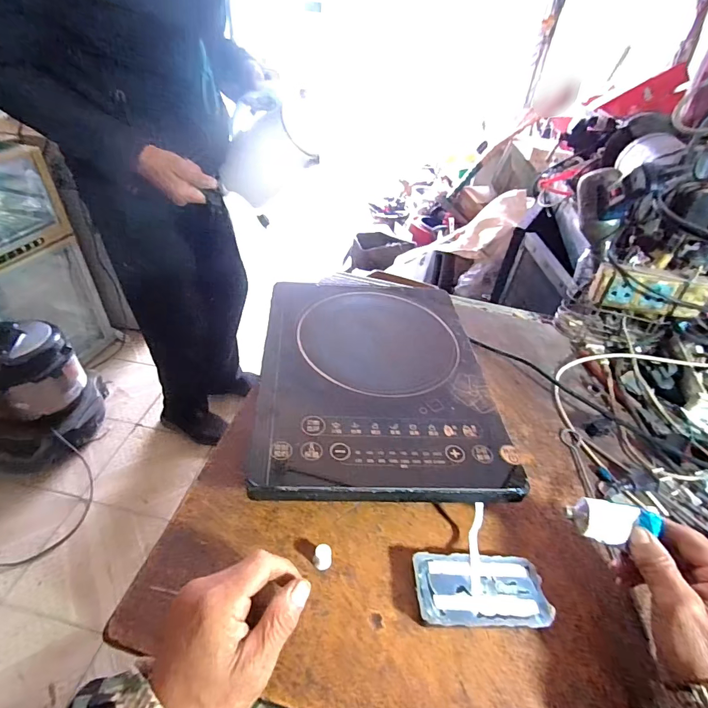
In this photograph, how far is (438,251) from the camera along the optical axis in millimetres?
2015

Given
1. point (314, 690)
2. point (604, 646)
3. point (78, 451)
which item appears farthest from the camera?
point (78, 451)

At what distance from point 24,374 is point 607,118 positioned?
2.06 meters

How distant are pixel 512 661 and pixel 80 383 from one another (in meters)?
1.46

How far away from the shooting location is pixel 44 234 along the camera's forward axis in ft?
4.58

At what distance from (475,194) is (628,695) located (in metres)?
2.38

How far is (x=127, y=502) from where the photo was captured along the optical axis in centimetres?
123.0

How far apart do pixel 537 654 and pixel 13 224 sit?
5.868 feet

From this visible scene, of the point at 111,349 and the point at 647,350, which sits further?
the point at 111,349

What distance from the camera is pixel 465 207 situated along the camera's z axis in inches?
91.46

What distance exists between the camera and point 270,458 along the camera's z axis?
38.2 cm

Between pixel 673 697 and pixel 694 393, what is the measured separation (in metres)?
0.42

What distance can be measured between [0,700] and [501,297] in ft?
5.57

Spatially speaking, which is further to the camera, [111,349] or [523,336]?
[111,349]

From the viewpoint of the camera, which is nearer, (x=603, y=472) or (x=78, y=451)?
(x=603, y=472)

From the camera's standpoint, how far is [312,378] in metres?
0.46

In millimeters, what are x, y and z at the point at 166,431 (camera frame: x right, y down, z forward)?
(-683, 285, 1452)

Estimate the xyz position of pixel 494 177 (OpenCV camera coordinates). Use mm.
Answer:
(818, -1025, 2438)

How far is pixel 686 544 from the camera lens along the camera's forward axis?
33.2 centimetres

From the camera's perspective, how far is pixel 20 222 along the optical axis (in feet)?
4.50

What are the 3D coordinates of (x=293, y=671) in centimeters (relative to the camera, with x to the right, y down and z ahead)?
(-4.8, 24.7, 31.1)

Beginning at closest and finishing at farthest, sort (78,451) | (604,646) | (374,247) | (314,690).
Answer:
(314,690), (604,646), (78,451), (374,247)

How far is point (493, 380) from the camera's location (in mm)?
590
